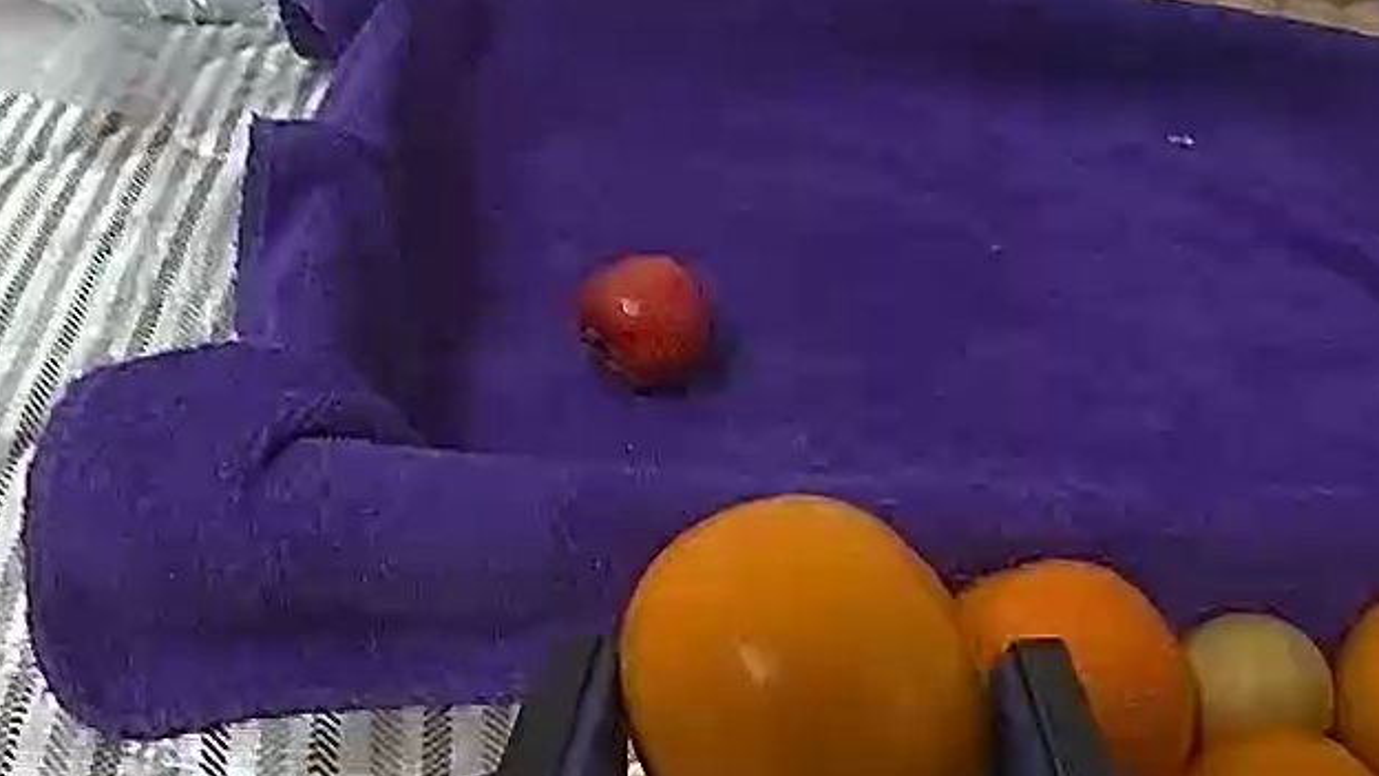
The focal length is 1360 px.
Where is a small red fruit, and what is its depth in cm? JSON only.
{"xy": [644, 317], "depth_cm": 23.2}
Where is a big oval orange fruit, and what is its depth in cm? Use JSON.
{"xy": [816, 743], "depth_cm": 10.9}
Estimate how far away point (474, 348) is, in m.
0.242
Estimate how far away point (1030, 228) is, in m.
0.309
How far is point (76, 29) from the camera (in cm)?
31.8
